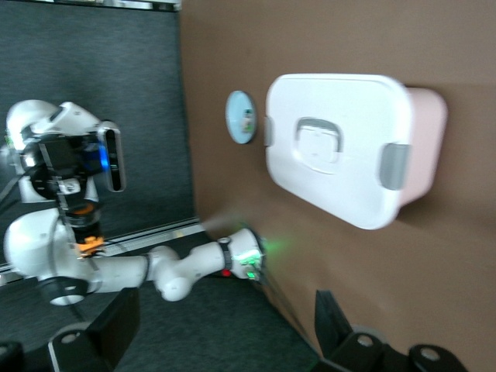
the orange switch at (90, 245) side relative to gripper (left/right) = Left.
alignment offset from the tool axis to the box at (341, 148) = 16.5 centimetres right / 8.5 centimetres up.
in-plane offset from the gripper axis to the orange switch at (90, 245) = 20.3 centimetres left / 4.6 centimetres down.
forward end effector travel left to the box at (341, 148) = 34.1 centimetres.
